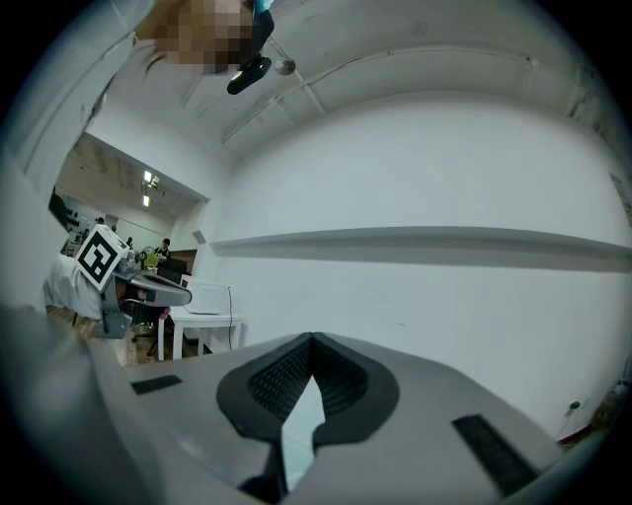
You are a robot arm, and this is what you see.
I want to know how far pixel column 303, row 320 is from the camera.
roughly 96.9 centimeters
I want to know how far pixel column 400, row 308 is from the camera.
roughly 70.0 centimeters
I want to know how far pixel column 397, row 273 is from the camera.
roughly 75.5 centimeters
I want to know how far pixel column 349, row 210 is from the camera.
roughly 83.8 centimeters
